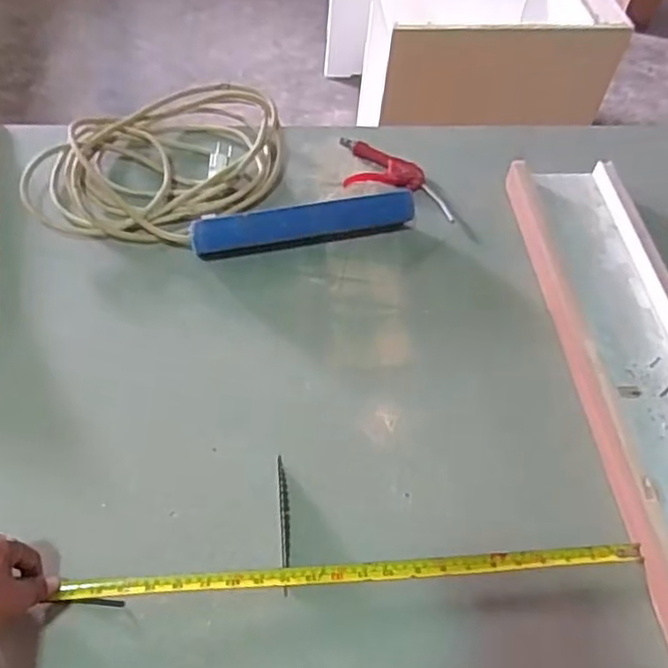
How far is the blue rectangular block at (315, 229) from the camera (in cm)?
85.6
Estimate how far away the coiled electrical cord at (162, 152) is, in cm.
93.3
